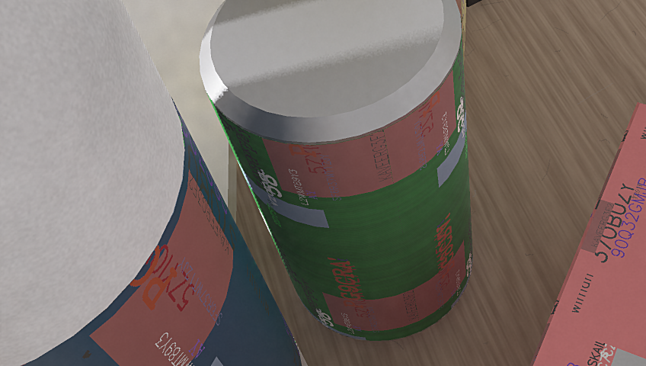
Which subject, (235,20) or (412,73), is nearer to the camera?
(412,73)

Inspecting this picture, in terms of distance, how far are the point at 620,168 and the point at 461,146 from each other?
42mm

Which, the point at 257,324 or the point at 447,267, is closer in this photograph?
the point at 257,324

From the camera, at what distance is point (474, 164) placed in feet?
1.029

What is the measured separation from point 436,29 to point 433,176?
39 mm

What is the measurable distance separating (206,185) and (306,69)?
4.7cm

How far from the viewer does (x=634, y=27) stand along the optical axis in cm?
33.8

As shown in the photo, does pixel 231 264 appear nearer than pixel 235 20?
Yes

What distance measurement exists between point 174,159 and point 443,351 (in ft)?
0.530

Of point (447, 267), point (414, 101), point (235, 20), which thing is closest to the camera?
point (414, 101)

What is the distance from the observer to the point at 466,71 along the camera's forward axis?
0.340 metres

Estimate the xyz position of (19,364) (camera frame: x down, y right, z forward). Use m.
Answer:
(0.028, -0.048, 0.127)

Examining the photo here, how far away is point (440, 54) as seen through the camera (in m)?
0.187

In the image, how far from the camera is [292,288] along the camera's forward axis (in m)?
0.297

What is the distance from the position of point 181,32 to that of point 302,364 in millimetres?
186

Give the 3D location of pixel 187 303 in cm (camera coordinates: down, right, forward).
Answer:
(2.3, -2.5, 15.0)

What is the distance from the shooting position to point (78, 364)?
0.134 metres

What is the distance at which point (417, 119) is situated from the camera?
0.187 meters

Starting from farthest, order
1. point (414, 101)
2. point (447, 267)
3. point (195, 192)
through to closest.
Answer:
point (447, 267) > point (414, 101) > point (195, 192)

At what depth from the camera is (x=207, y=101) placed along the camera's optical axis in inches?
13.37

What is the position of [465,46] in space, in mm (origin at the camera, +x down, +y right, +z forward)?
(-59, 61, 348)

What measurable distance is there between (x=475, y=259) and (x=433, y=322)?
3.1 cm

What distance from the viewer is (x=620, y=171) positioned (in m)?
0.212
